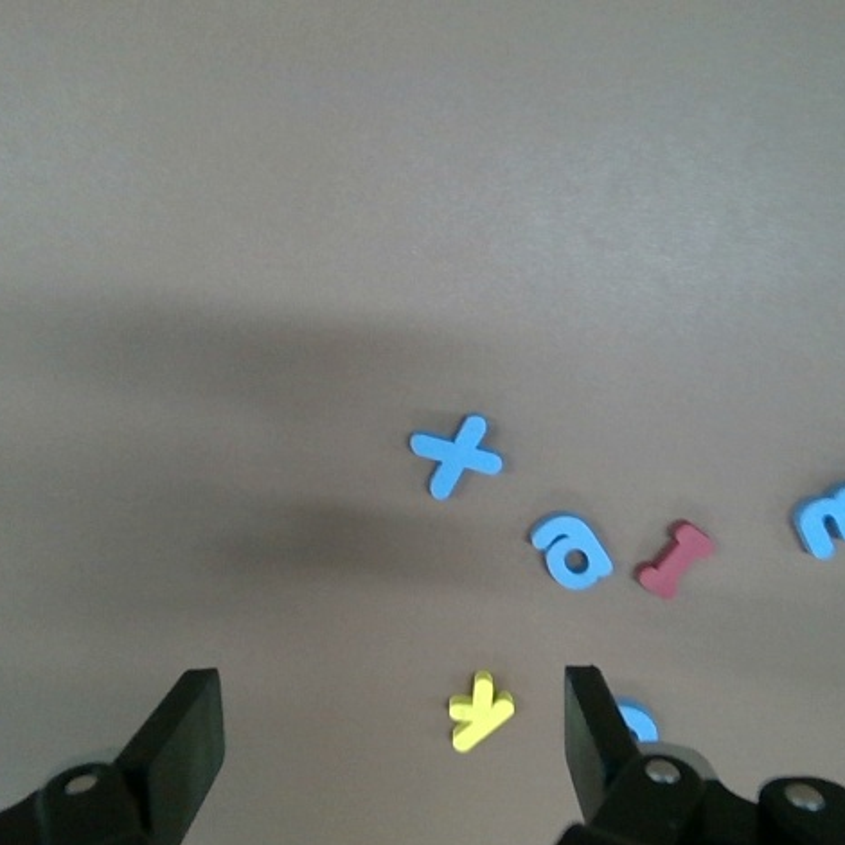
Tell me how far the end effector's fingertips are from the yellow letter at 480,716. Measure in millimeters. About 157 mm
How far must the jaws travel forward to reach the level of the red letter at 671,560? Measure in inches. About 4.8 in
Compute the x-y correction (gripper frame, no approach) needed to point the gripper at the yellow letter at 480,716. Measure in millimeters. Right: 30 mm, down: 80 mm
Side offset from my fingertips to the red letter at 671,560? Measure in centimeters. Right: 10.8 cm
